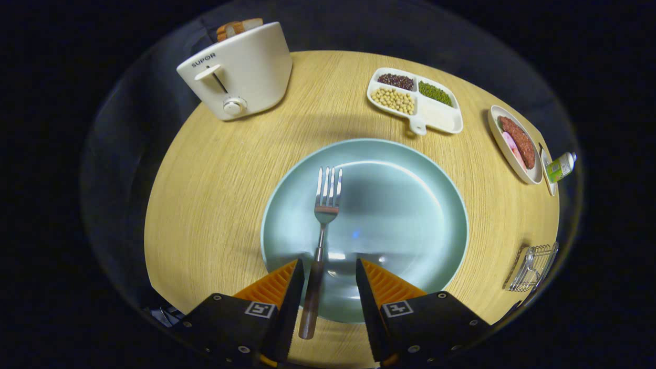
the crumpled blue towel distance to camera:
Not in the image
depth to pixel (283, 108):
25 cm
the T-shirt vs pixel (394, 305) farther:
Not in view
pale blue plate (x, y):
(410, 206)
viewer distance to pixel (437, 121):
21 cm
